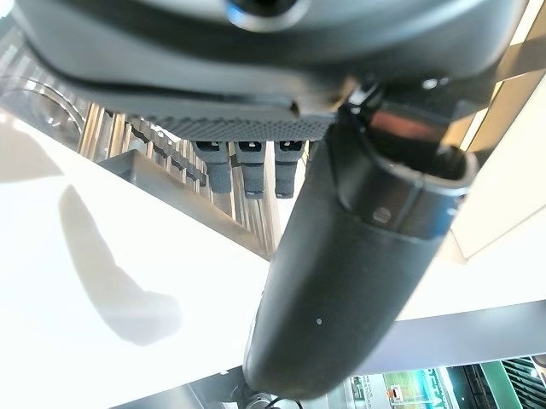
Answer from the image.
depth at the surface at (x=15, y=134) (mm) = 98
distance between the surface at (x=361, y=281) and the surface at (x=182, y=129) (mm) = 66
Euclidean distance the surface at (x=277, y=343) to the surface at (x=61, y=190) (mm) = 106
